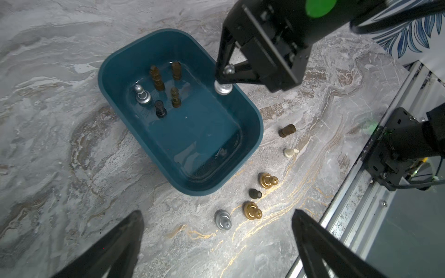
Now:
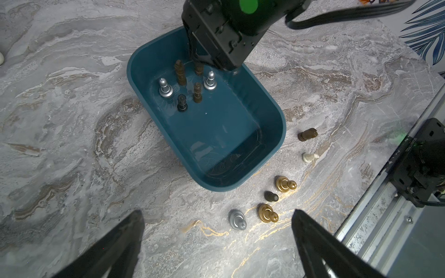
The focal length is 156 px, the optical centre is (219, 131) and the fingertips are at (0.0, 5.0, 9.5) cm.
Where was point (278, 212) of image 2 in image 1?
[263, 208]
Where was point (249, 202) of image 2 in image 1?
[235, 201]
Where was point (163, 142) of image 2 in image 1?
[143, 149]
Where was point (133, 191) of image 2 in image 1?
[114, 201]
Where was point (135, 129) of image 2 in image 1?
[114, 137]
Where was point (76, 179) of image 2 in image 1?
[51, 195]
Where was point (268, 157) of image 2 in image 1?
[248, 156]
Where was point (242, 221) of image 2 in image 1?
[226, 221]
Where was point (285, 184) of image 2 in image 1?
[268, 180]
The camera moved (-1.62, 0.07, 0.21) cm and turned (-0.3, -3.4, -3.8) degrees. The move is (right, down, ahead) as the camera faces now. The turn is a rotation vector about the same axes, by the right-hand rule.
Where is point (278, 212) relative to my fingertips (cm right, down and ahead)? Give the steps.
In image 1: (263, 208)
Lens distortion: small
Without the rotation = (263, 208) rotated by (0.3, 3.4, 3.8) degrees = (268, 211)
Disparity in x = 268 − 278 = -10 px
Pixels from centre = 268 − 219 = 49 px
Depth = (focal length × move right − pixels from centre × move ahead) / disparity = (156 × (-1.62) − 49 × 0.21) / (-10) = (-252.72 − 10.29) / (-10) = -263.01 / (-10) = 26.3 cm
Right of the camera ≈ 10.0 cm
Down from the camera ≈ 12.8 cm
From the fingertips = (right, down, depth) − fingertips = (10.0, 12.8, 26.3) − (0.0, 5.0, 9.5) = (10.0, 7.8, 16.8) cm
Between the fingers? no
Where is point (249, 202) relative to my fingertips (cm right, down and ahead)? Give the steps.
In image 1: (235, 201)
Lens distortion: small
Without the rotation = (235, 201) rotated by (0.3, 3.4, 3.8) degrees = (240, 202)
Disparity in x = 240 − 249 = -9 px, too small to triangulate
Estimated depth ≈ 25.9 cm
Right of the camera ≈ 5.1 cm
Down from the camera ≈ 11.0 cm
From the fingertips = (right, down, depth) − fingertips = (5.1, 11.0, 25.9) − (0.0, 5.0, 9.5) = (5.1, 6.0, 16.4) cm
Between the fingers? no
